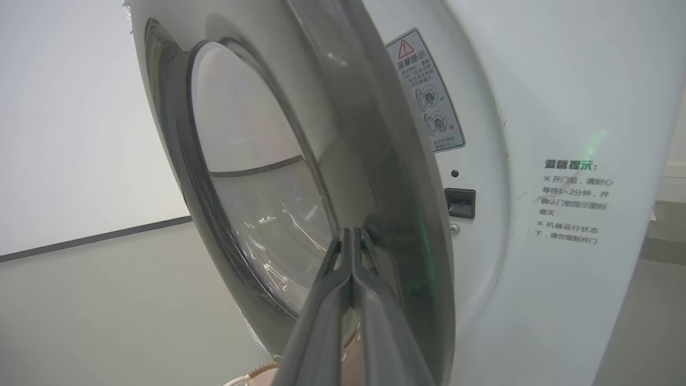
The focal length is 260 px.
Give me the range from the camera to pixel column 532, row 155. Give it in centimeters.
Looking through the camera, pixel column 532, row 155 is about 12.4 cm away.
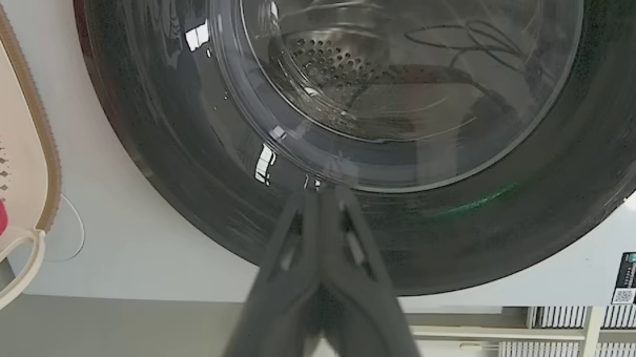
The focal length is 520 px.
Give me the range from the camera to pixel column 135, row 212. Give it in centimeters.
Looking through the camera, pixel column 135, row 212 is about 50.4 cm away.
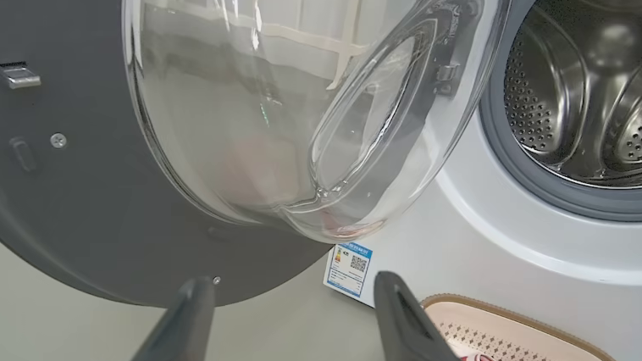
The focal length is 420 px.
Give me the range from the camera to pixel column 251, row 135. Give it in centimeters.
Looking through the camera, pixel column 251, row 135 is about 24.0 cm away.
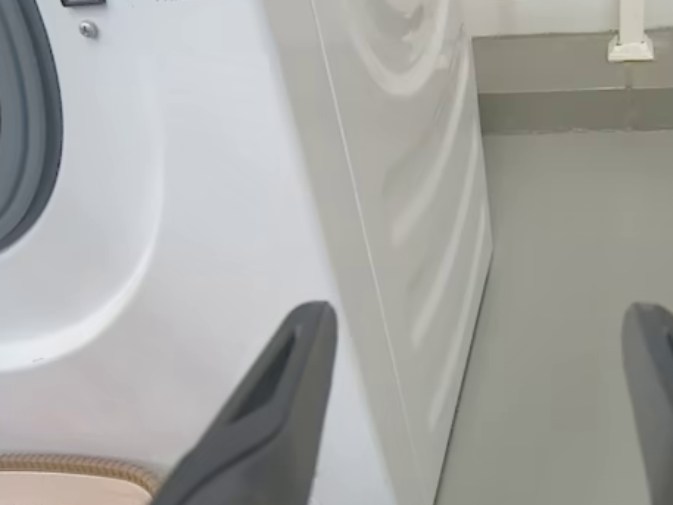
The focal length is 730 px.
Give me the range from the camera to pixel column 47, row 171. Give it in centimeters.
Looking through the camera, pixel column 47, row 171 is about 41.6 cm away.
